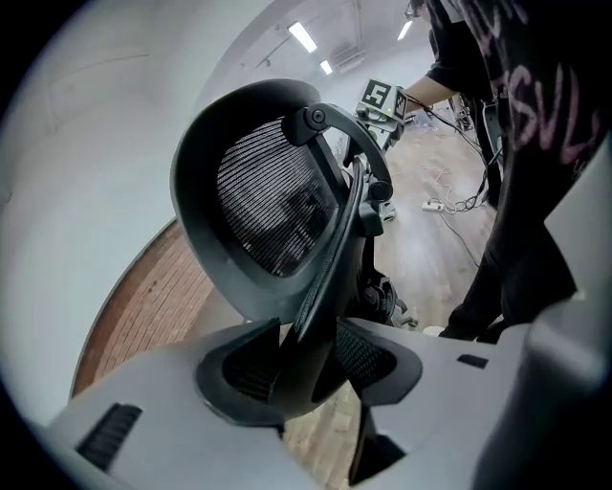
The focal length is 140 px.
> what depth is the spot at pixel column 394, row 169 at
Around 222 centimetres
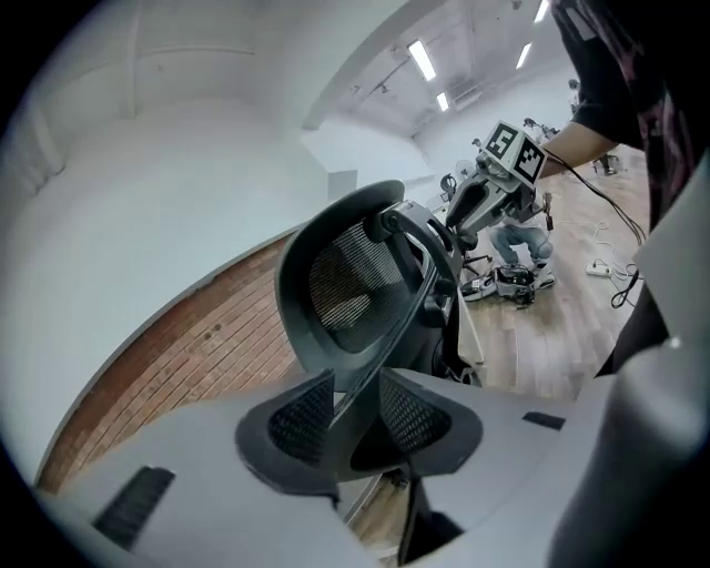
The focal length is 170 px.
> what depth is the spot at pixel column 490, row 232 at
Around 140 centimetres
